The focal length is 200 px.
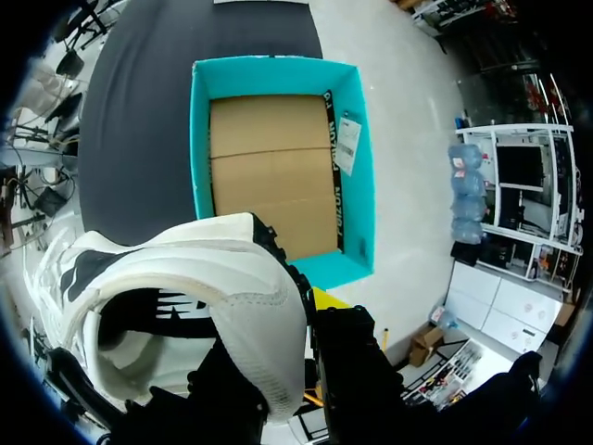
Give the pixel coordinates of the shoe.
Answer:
[176,306]

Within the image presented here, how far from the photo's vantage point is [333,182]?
17.86 inches

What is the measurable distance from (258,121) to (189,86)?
0.199m

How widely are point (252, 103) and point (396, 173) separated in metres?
1.423

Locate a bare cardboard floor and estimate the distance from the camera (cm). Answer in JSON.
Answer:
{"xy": [269, 167], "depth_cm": 40.7}

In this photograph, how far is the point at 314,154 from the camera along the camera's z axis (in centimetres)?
43.1

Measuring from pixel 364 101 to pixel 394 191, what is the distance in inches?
53.86

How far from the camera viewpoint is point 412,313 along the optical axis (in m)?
1.856

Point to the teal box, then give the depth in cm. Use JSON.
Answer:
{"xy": [357, 176], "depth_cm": 35.4}

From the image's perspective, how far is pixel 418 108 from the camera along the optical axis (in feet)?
4.764

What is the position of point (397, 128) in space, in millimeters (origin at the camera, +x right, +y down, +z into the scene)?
(858, -776, 1403)

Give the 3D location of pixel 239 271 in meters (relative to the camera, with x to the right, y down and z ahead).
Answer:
(-0.023, 0.020, 0.072)

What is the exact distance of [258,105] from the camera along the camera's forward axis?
374 mm

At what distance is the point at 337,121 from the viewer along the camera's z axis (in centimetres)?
38.3

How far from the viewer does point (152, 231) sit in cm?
35.3

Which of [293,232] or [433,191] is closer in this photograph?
[293,232]

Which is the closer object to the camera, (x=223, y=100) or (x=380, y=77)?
(x=223, y=100)

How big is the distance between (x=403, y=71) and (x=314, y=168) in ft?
6.376

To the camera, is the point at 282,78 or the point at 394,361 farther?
the point at 394,361

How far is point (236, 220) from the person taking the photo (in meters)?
0.124

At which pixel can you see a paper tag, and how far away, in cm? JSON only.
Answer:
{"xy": [347, 144], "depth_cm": 36.2}
